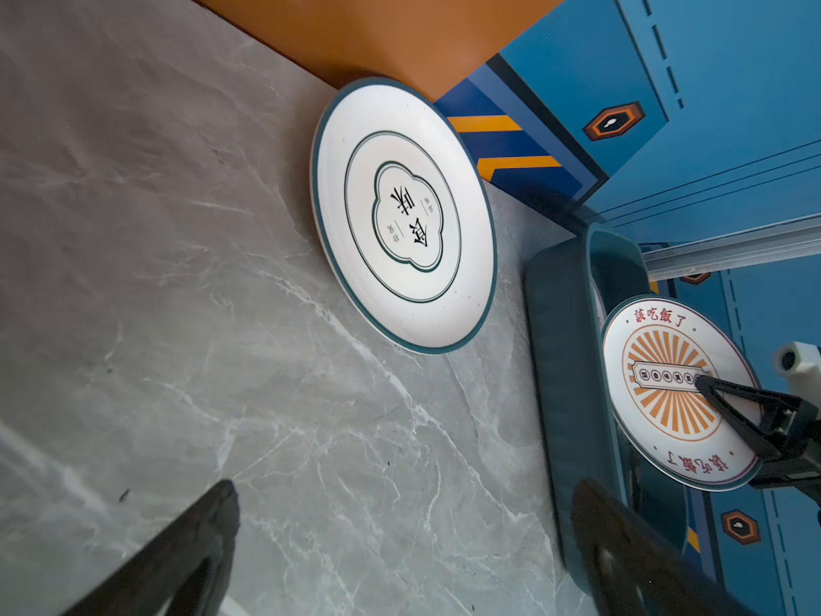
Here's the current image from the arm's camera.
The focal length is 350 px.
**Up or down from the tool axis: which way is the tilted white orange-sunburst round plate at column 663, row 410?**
down

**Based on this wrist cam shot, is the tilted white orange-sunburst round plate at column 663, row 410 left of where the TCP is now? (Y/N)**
N

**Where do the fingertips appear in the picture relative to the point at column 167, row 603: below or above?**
above

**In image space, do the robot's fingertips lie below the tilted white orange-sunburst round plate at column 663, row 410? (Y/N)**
Y

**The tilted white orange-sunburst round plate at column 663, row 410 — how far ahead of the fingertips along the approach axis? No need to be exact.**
approx. 0.20 m

